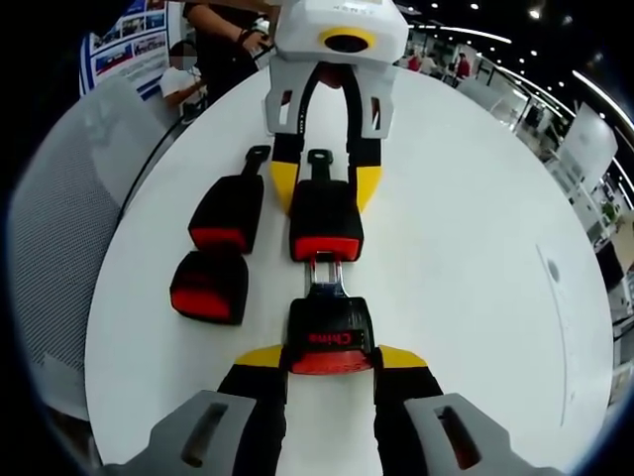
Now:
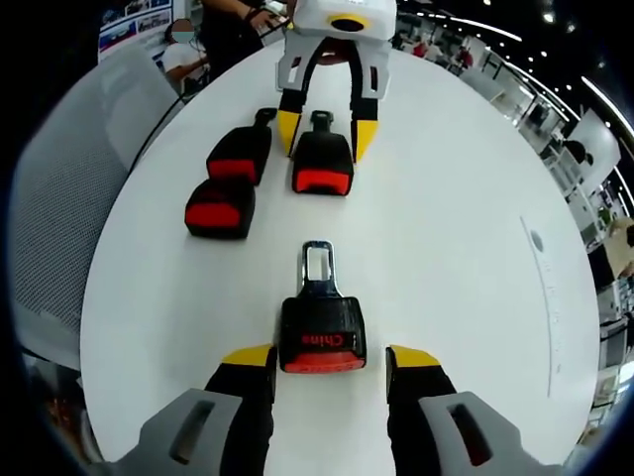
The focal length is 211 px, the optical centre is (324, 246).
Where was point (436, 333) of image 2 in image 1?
hidden
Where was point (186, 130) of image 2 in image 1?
[173, 173]
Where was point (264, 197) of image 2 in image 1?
[257, 270]
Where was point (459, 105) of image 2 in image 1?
[462, 122]
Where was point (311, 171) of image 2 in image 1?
[312, 238]
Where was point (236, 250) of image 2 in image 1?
[232, 333]
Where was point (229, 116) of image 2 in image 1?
[218, 156]
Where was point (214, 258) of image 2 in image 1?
[209, 341]
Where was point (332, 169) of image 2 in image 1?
[337, 233]
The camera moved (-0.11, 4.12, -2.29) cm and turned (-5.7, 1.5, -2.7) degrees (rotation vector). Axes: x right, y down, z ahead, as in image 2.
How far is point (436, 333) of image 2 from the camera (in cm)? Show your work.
Match in image 1: hidden, so can't triangulate
Depth ≈ 14.2 cm
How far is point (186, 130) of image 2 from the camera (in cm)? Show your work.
Match in image 1: (173, 173)
Lens distortion: too large to triangulate
Depth ≈ 22.1 cm
